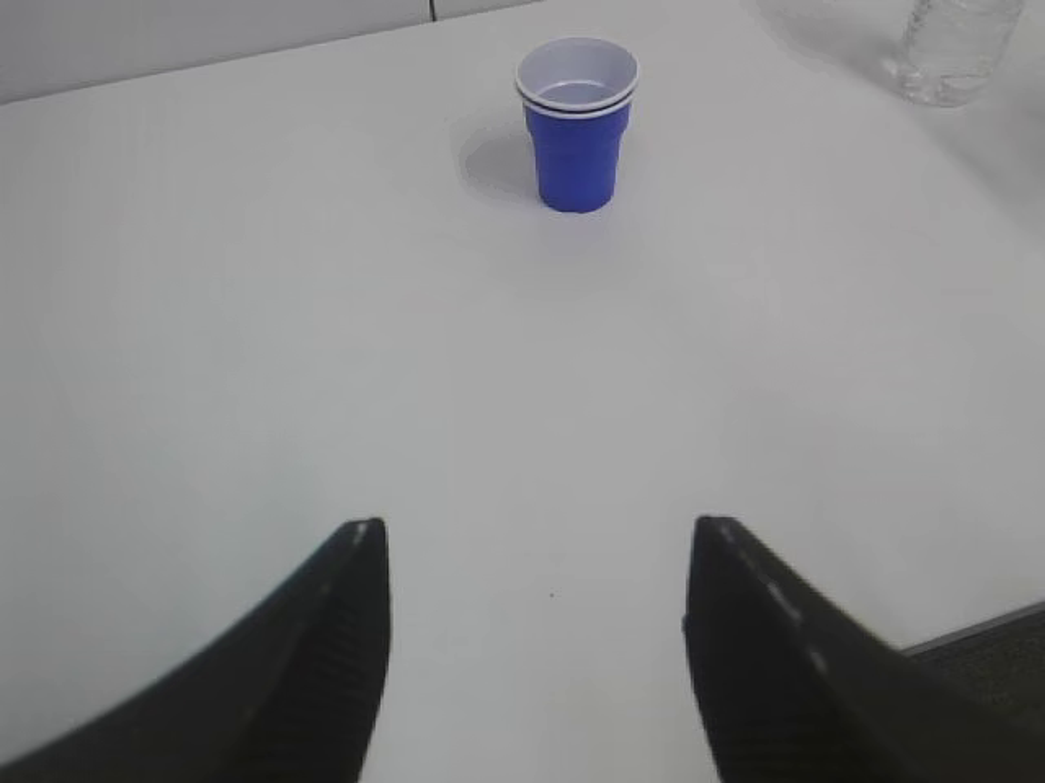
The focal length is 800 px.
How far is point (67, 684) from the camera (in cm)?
34.5
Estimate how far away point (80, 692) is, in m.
0.342
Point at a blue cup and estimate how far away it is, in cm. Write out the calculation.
Location: (577, 121)
Edges: (549, 207), (585, 38)
Apparent size = √((585 − 549)² + (207 − 38)²) = 173 px
Physical size ≈ 10.4 cm
Depth = focal length × physical size / apparent size = 800 × 10.4 / 173 = 48.1 cm
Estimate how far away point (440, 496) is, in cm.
39.3
